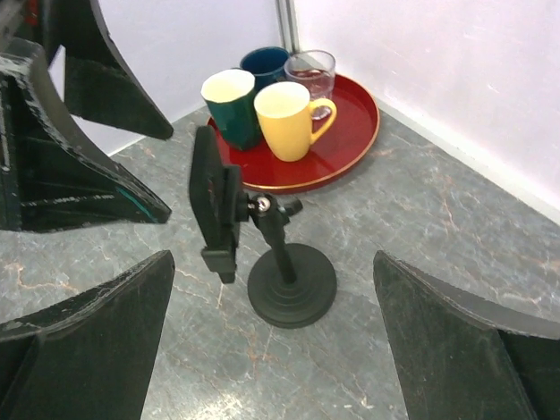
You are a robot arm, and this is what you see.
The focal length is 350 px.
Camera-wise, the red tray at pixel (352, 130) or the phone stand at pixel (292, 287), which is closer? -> the phone stand
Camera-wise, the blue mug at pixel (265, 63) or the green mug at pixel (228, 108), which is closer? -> the green mug
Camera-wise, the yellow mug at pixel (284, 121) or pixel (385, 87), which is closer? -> the yellow mug at pixel (284, 121)
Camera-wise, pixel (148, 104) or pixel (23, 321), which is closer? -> pixel (23, 321)
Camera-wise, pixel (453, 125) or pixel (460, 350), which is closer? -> pixel (460, 350)
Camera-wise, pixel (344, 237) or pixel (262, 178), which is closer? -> pixel (344, 237)
